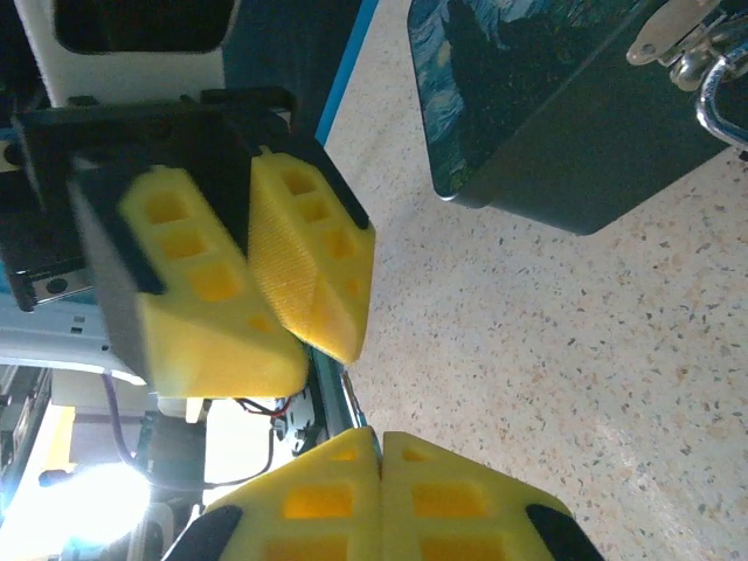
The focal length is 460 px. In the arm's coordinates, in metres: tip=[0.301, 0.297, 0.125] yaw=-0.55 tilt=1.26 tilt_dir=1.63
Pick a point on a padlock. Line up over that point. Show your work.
Padlock: at (710, 102)
Going straight down, the gripper lands at: (701, 466)
Gap right in the image ≈ 0.051 m
Gap up in the image ≈ 0.087 m
Image right, in the arm's axes = (cos(yaw), sin(yaw)) = (cos(-0.55), sin(-0.55)) = (0.853, -0.523)
Image up, in the arm's axes = (-sin(yaw), cos(yaw)) = (0.523, 0.853)
Move = gap right · image right + gap up · image up = 0.051 · (0.853, -0.523) + 0.087 · (0.523, 0.853) = (0.089, 0.048) m
New position = tip + move = (0.301, 0.297) + (0.089, 0.048) = (0.390, 0.345) m
Distance to move = √(0.089² + 0.048²) = 0.101 m
Lined up before the move (within 0.02 m)? 0.101 ≥ 0.02, so no
